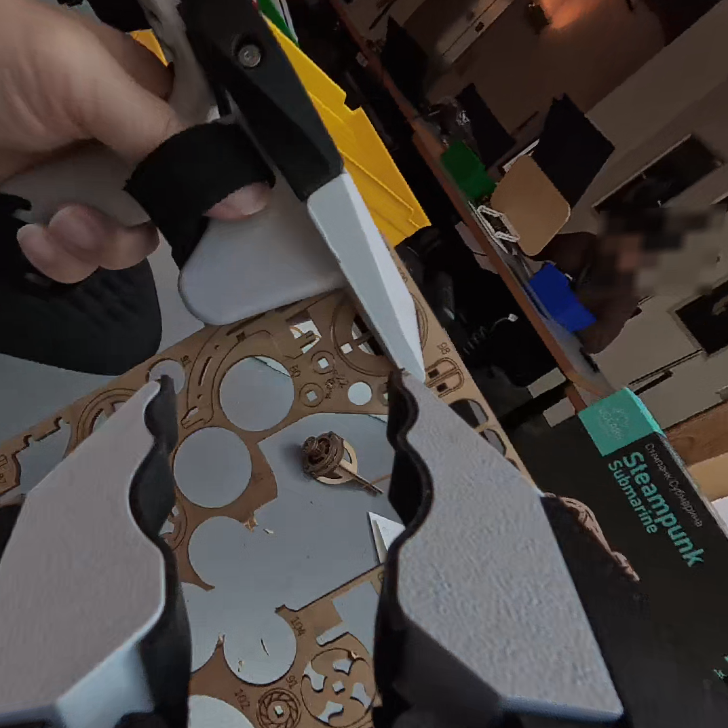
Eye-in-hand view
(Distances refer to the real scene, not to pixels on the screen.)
From pixel [620, 726] to pixel [146, 413] it is 9.4 cm.
Of the two, pixel [188, 38] and pixel [146, 413], the one nearest the camera is pixel [146, 413].
Taking depth into account, pixel [442, 431] and pixel [79, 337] are 21.2 cm apart.
A string stretched from pixel [188, 38] to pixel [298, 621] would measure 17.2 cm.
The distance from the camera to pixel [236, 395] comes out to 16.9 cm.
Pixel [298, 621] appears at a camera distance of 15.5 cm.
